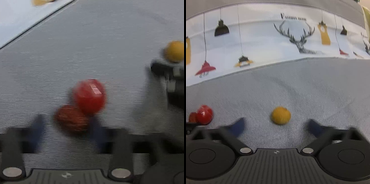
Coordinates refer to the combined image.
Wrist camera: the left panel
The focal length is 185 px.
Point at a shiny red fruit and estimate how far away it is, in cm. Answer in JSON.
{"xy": [89, 96], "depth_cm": 16.0}
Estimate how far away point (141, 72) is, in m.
0.19
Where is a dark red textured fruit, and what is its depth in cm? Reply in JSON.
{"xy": [72, 119], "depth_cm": 15.6}
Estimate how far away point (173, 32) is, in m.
0.22
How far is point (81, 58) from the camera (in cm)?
21.1
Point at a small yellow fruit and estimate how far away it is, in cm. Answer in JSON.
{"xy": [176, 51], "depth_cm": 19.1}
